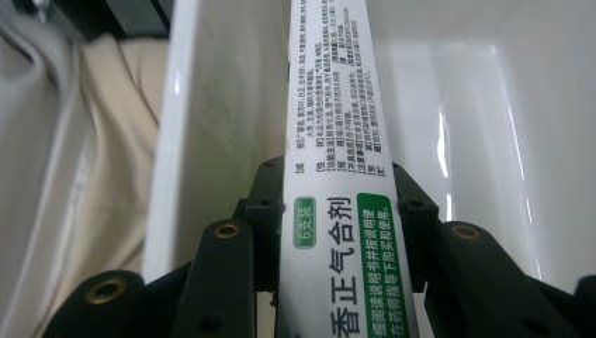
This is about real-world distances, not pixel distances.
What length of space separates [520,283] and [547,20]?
0.186m

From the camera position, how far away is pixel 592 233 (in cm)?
16.8

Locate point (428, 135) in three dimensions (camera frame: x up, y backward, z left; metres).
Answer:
(0.022, -0.201, -0.087)

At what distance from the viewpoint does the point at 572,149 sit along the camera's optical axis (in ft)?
0.545

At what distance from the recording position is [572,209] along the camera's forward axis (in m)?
0.174

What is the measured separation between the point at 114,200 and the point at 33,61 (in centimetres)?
13.5

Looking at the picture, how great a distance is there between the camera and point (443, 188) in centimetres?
19.3

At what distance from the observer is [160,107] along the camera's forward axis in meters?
0.278

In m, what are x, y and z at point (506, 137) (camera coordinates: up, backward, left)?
(0.021, -0.197, -0.136)

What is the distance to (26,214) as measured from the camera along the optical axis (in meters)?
0.213

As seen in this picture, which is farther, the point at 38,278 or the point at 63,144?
the point at 63,144

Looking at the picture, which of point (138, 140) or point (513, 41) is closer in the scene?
point (513, 41)

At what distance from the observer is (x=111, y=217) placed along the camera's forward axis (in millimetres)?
239

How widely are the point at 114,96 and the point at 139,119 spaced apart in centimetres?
3.2

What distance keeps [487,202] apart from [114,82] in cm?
31.5

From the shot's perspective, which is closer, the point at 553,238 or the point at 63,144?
the point at 553,238

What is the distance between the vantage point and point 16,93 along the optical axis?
0.219 metres

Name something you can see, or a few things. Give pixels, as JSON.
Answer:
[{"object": "white printed carton", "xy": [338, 140]}]
